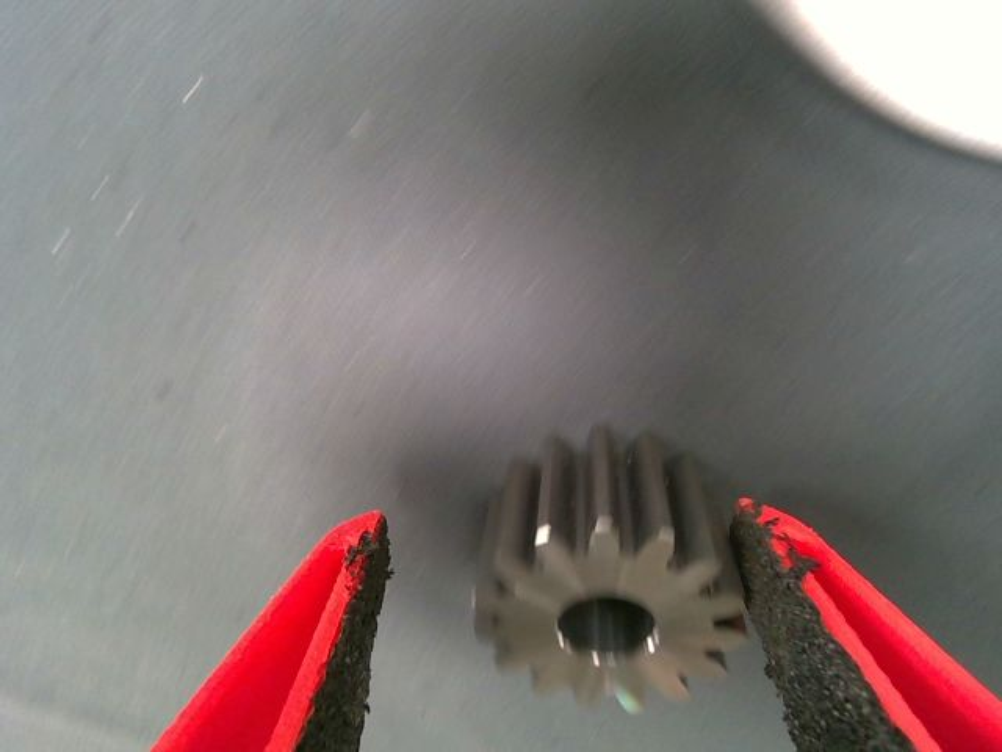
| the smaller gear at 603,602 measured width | 3.7 centimeters |
